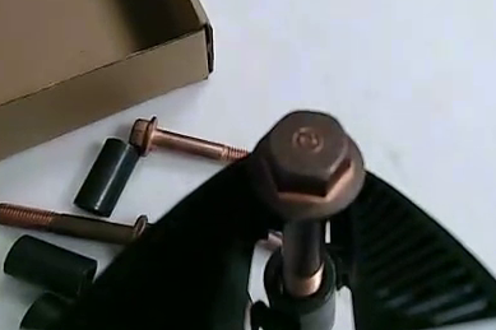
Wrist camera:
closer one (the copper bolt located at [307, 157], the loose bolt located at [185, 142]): copper bolt
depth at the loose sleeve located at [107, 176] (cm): 27.3
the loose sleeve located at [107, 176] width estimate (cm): 1.7
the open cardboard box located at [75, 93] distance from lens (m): 0.265
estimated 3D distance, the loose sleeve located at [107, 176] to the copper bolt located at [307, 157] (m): 0.197
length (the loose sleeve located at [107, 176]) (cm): 3.6
